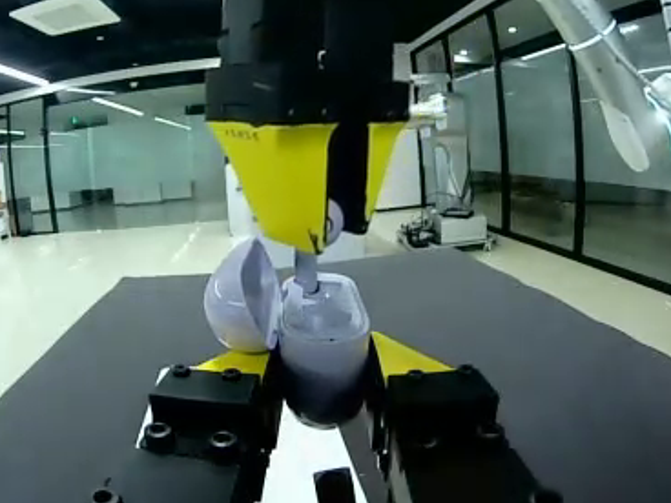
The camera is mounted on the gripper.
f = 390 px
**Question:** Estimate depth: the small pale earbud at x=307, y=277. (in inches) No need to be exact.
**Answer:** Around 5 in

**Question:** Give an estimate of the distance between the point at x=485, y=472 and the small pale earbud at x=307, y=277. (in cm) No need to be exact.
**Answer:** Around 8 cm

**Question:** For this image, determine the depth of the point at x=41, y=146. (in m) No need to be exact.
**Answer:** Around 4.13 m

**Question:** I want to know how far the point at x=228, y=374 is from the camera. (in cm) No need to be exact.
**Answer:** Around 10 cm

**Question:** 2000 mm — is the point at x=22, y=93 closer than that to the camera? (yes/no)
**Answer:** No

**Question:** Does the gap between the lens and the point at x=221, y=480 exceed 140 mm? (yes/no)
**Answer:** No

